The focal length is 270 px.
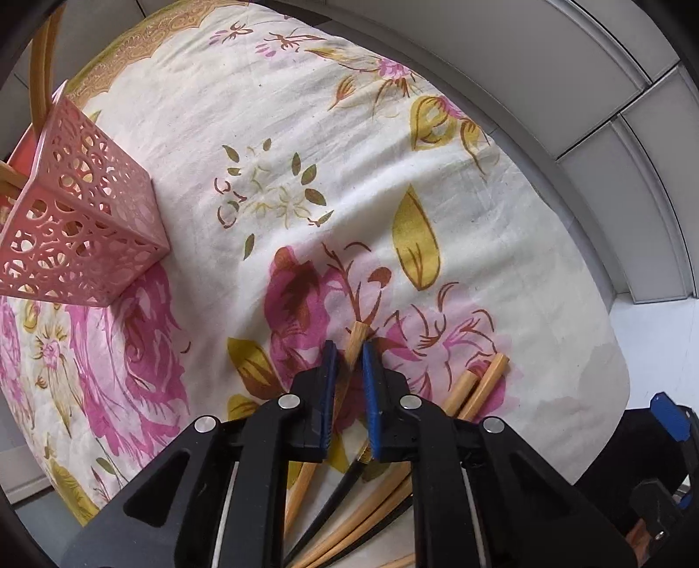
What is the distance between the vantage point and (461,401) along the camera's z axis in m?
0.12

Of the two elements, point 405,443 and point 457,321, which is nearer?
point 405,443

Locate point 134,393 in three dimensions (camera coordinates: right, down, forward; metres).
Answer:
(-0.134, 0.067, 0.117)

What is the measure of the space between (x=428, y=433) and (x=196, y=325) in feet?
0.40

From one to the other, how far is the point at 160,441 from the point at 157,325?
0.07m

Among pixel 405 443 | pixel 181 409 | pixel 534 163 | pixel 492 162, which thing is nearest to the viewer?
pixel 405 443

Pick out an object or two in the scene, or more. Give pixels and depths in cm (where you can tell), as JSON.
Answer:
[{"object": "pink perforated holder", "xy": [83, 218]}, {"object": "bamboo chopstick", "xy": [357, 338], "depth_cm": 12.6}, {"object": "floral cloth", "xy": [349, 174], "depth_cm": 13.5}]

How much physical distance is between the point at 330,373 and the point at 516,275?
114mm

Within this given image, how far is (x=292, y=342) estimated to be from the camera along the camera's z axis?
12.5 centimetres

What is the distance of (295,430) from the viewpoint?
7.1cm

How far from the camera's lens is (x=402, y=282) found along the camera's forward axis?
13.0 cm

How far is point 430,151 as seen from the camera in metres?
0.14

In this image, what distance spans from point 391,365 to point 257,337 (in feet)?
0.22

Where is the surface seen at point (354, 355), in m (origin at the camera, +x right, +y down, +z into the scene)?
(0.002, 0.033, 0.125)

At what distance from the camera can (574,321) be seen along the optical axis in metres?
0.13

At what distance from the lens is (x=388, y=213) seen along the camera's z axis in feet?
0.43

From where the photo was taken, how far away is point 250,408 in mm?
121
